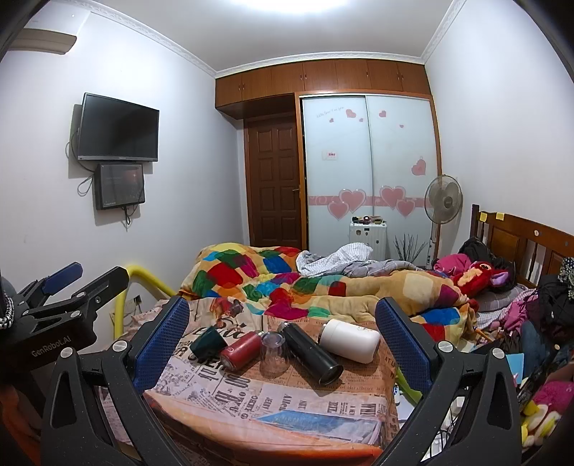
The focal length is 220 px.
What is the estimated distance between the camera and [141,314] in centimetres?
80.2

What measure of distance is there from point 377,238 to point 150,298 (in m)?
2.02

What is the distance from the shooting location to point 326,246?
7.895 ft

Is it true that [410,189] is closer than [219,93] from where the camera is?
Yes

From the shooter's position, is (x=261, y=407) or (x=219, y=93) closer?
(x=261, y=407)

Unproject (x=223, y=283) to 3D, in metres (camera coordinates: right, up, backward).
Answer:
(-0.260, -0.214, -0.984)

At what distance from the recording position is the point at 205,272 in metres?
1.05

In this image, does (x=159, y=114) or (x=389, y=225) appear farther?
(x=389, y=225)

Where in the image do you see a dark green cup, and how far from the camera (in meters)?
[208,339], 0.497 meters

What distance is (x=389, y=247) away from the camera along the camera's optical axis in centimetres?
218.1

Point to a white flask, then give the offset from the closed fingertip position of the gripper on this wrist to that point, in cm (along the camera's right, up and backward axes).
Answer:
(350,341), offset (15.7, -19.7, -31.3)

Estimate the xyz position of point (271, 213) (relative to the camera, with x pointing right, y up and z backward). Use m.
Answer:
(-0.115, 0.340, -3.164)

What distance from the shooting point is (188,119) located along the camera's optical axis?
74.54 inches

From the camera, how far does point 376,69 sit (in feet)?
5.79

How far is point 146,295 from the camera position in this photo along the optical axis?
1.46 m

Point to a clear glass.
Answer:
[274,353]

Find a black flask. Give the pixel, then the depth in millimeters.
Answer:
(310, 353), 434 millimeters

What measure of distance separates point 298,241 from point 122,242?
7.547 ft

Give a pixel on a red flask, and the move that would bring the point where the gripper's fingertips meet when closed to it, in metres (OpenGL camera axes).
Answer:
[241,350], offset (-0.090, -0.227, -0.337)

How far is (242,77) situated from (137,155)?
1.74 meters

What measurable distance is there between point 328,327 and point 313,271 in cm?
66.2

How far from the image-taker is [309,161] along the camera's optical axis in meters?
2.27

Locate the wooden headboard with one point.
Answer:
[520,239]
